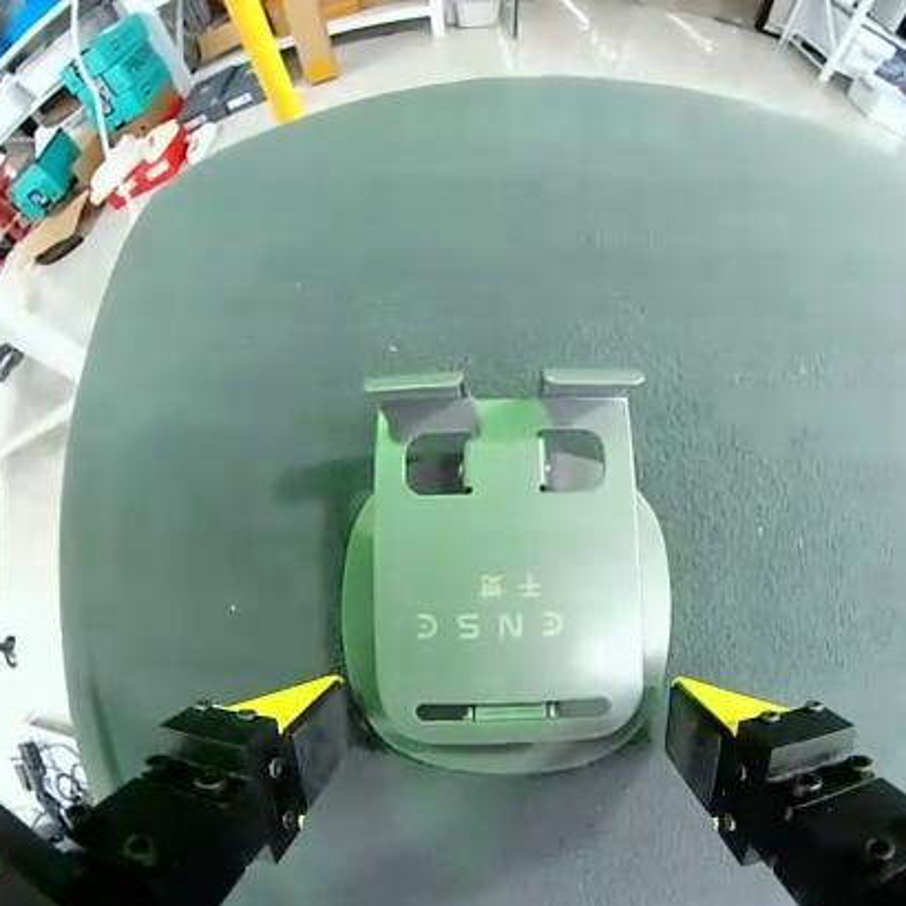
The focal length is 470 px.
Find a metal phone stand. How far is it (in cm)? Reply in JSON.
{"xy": [502, 593], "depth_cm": 9.7}
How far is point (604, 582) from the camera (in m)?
0.098
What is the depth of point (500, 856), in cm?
10.6
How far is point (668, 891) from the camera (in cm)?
10.4
